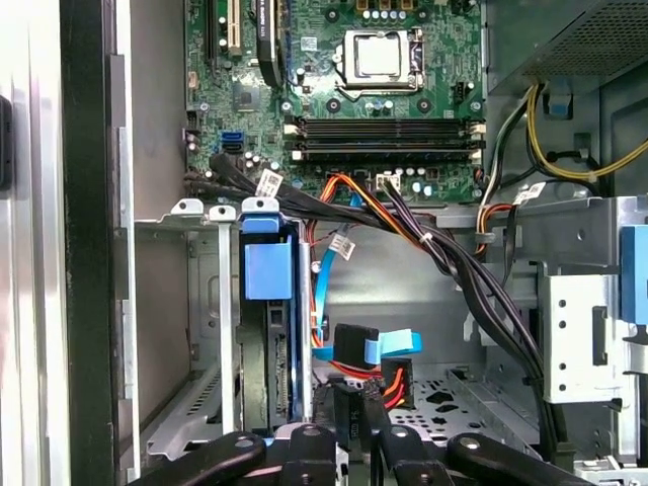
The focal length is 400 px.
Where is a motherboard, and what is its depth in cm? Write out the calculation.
Pixel: (311, 88)
Edge pixels: (186, 102), (482, 102)
Size in pixels = 482 - 186 = 296 px
Actual size ~ 24.5 cm
Depth = focal length * actual size / size in pixels = 400 * 24.5 / 296 = 33.1 cm
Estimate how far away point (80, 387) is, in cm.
17.0
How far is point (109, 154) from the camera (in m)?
0.172
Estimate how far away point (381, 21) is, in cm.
33.0
